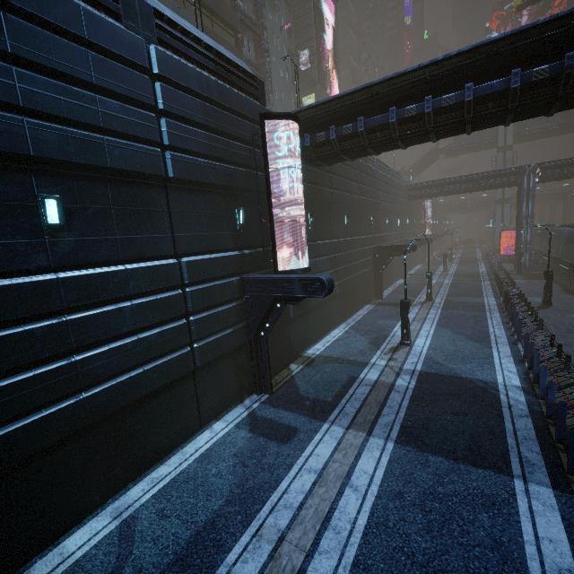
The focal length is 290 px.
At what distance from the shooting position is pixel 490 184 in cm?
3444

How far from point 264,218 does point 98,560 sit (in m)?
11.4

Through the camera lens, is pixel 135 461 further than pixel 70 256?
Yes

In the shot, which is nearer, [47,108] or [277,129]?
[47,108]

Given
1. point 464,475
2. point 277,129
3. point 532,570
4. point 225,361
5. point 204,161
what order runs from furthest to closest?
point 277,129, point 225,361, point 204,161, point 464,475, point 532,570

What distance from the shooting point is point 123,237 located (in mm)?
7586

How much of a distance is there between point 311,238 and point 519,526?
13.6m

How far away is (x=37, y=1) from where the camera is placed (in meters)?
5.86

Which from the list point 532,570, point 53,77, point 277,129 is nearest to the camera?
point 532,570

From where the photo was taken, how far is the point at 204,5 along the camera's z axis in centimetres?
2178

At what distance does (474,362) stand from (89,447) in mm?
14641

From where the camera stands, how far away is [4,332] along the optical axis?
5.54 m

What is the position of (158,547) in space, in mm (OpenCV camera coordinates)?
(-2750, 5567, 6133)

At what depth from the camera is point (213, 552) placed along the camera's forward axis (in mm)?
5945

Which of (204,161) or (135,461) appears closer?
(135,461)

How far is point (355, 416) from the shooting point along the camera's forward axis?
32.7 ft

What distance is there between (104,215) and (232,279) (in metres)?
4.67

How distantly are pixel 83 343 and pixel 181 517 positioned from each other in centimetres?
470

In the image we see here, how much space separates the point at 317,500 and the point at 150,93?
11.4 meters

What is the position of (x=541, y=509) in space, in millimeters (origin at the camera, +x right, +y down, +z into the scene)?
(5513, 4832, 6223)

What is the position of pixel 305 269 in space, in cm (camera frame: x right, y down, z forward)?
(83, -79, 1288)

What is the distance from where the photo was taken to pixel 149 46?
798 cm

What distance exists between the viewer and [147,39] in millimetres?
8289
